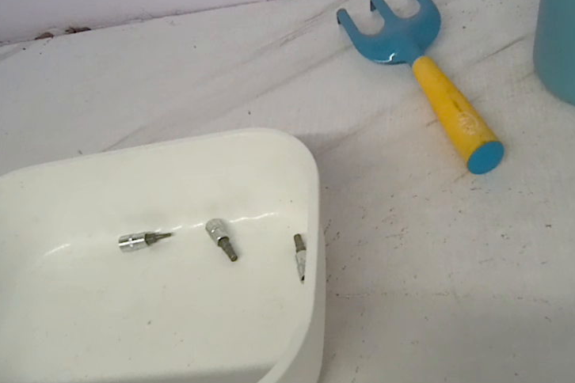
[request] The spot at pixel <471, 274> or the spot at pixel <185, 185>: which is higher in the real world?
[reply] The spot at pixel <185, 185> is higher.
